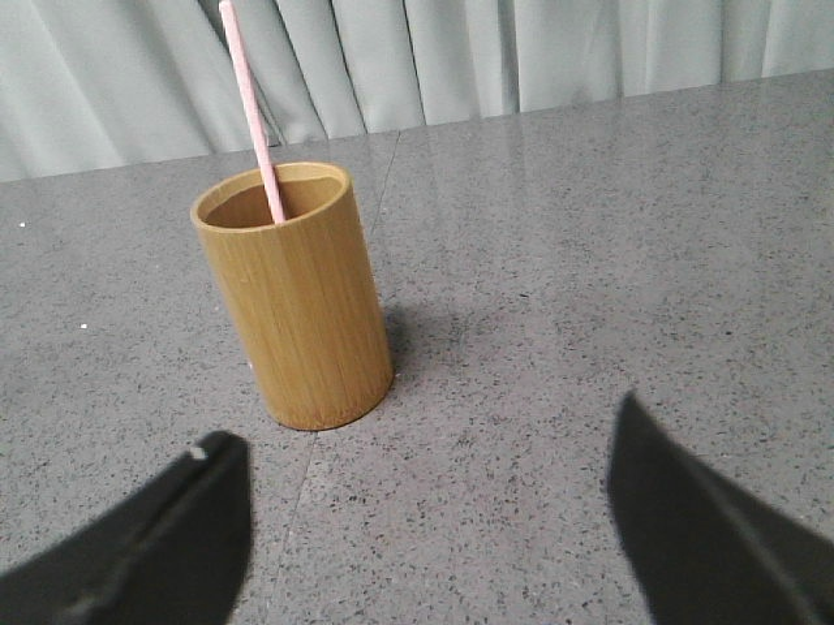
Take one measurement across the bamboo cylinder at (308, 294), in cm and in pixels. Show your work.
Physical span ~ 7.5 cm
Edge pixels: (229, 313), (371, 280)
Apparent span = sqrt((371 - 229)**2 + (313 - 280)**2) = 146 px
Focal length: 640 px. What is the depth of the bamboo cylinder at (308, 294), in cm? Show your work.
Depth = focal length * physical span / apparent span = 640 * 7.5 / 146 = 32.9 cm
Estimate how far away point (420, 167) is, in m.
0.66
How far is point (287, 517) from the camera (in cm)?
32.0
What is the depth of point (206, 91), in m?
0.76
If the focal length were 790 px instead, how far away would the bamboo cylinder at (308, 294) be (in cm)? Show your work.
Depth = focal length * physical span / apparent span = 790 * 7.5 / 146 = 40.6 cm
